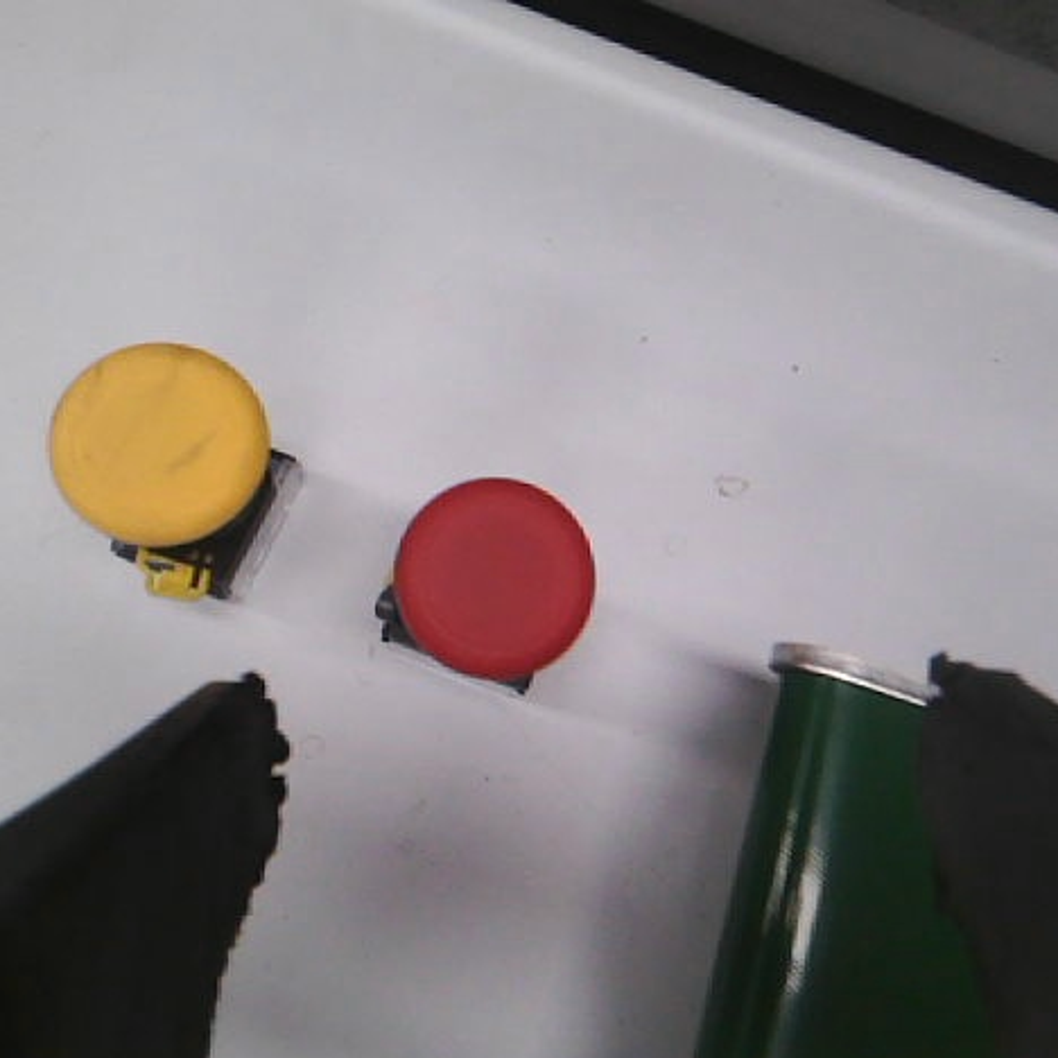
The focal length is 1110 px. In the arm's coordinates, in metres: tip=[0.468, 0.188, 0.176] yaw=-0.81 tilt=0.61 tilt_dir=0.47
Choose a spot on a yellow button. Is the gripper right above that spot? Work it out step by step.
Yellow button: at (163, 441)
Spot straight below the gripper: (442, 774)
Gap right in the picture ≈ -0.062 m
Gap up in the picture ≈ 0.060 m
Picture right, in the arm's axes = (cos(yaw), sin(yaw)) = (cos(-0.81), sin(-0.81)) = (0.689, -0.724)
Picture up, in the arm's axes = (-sin(yaw), cos(yaw)) = (0.724, 0.689)
Move = gap right × picture right + gap up × picture up = -0.062 × (0.689, -0.724) + 0.060 × (0.724, 0.689) = (0.001, 0.086) m
Target = tip + move = (0.468, 0.188) + (0.001, 0.086) = (0.469, 0.274) m
Length of the move = √(0.001² + 0.086²) = 0.086 m
Lined up (within 0.02 m)? 0.086 ≥ 0.02, so no
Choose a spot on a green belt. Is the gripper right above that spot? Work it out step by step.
Green belt: at (835, 882)
Spot straight below the gripper: (442, 774)
Gap right in the picture ≈ 0.070 m
Gap up in the picture ≈ -0.017 m
Picture right, in the arm's axes = (cos(yaw), sin(yaw)) = (cos(-0.81), sin(-0.81)) = (0.689, -0.724)
Picture up, in the arm's axes = (-sin(yaw), cos(yaw)) = (0.724, 0.689)
Move = gap right × picture right + gap up × picture up = 0.070 × (0.689, -0.724) + (-0.017) × (0.724, 0.689) = (0.036, -0.062) m
Target = tip + move = (0.468, 0.188) + (0.036, -0.062) = (0.504, 0.126) m
Length of the move = √(0.036² + (-0.062)²) = 0.072 m
Lined up (within 0.02 m)? 0.072 ≥ 0.02, so no
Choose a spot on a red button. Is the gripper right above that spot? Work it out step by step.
Red button: at (491, 577)
Spot straight below the gripper: (442, 774)
Gap right in the picture ≈ -0.001 m
Gap up in the picture ≈ 0.038 m
Picture right, in the arm's axes = (cos(yaw), sin(yaw)) = (cos(-0.81), sin(-0.81)) = (0.689, -0.724)
Picture up, in the arm's axes = (-sin(yaw), cos(yaw)) = (0.724, 0.689)
Move = gap right × picture right + gap up × picture up = -0.001 × (0.689, -0.724) + 0.038 × (0.724, 0.689) = (0.027, 0.027) m
Target = tip + move = (0.468, 0.188) + (0.027, 0.027) = (0.495, 0.215) m
Length of the move = √(0.027² + 0.027²) = 0.038 m
Lined up (within 0.02 m)? 0.038 ≥ 0.02, so no
